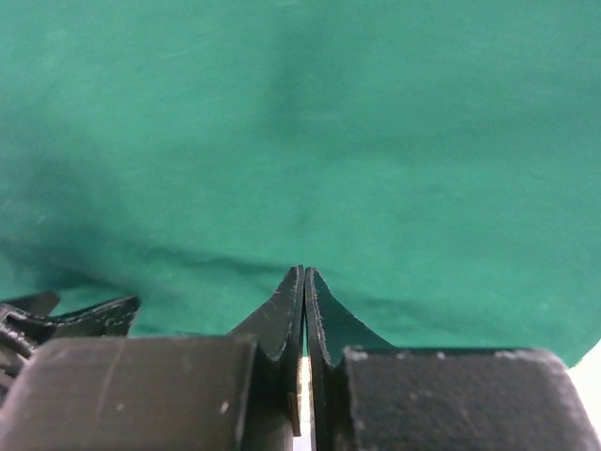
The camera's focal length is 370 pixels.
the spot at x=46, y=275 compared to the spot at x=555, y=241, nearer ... spot at x=555, y=241
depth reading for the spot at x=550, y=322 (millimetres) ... 244
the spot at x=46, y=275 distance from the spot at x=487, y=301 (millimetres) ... 332
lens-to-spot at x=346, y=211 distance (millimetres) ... 209
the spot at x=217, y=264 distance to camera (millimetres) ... 254
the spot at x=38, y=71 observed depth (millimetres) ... 179
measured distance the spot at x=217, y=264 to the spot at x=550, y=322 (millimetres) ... 228
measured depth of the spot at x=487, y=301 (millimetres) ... 241
